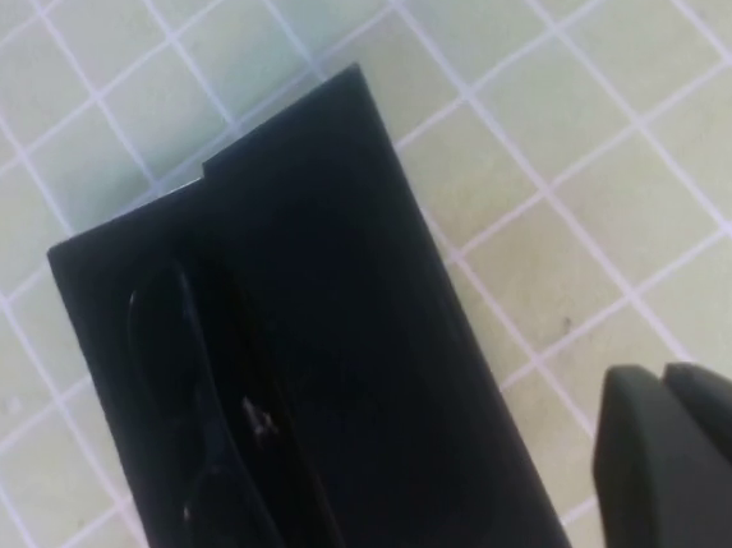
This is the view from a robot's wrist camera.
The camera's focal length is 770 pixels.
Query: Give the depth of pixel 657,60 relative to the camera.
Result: about 0.302 meters
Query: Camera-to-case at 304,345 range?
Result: about 0.263 meters
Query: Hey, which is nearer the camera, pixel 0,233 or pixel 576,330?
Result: pixel 576,330
